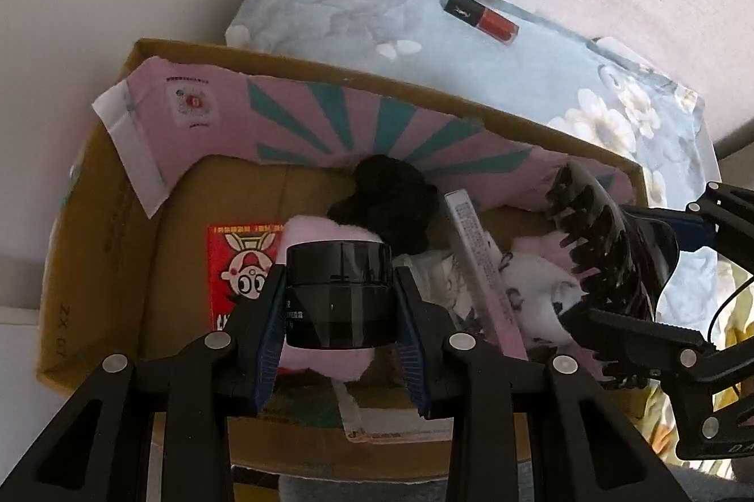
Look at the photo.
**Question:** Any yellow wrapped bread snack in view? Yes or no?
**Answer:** No

**Question:** Find a small black jar. Give the pixel, then the depth in mm. If it isn't there, say unknown.
**Answer:** column 338, row 295, 101 mm

